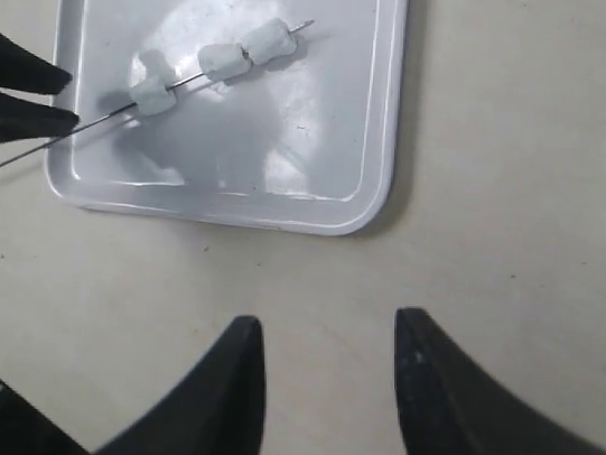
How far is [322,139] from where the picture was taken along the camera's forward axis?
30.4 centimetres

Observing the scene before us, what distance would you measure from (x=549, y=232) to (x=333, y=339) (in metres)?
0.123

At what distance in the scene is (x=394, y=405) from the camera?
281mm

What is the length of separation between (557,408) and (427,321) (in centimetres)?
17.3

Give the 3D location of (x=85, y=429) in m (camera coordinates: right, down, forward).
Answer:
(-0.148, 0.137, 0.391)

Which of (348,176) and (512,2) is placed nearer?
(512,2)

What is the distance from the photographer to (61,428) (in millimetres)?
409

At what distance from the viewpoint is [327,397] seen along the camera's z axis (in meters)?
0.300

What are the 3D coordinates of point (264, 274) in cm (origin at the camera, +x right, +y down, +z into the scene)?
(-2.2, 2.7, 32.2)

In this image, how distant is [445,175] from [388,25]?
0.085m

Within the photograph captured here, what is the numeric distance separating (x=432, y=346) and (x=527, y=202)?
17.7 centimetres

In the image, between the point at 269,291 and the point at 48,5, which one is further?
the point at 48,5

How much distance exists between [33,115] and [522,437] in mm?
272

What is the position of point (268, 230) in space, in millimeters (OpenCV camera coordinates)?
(-20, 2, 321)

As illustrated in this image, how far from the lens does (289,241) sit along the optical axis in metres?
0.314

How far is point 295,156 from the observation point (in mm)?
313

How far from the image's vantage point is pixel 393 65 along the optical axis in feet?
0.909

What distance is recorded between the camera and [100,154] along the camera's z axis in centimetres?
39.1

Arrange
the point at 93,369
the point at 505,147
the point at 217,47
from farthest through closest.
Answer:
the point at 93,369
the point at 217,47
the point at 505,147

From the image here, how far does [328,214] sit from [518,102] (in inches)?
4.34

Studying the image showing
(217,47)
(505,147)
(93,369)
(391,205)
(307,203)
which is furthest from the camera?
(93,369)

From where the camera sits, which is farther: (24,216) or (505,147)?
(24,216)

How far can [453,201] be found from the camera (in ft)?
0.883
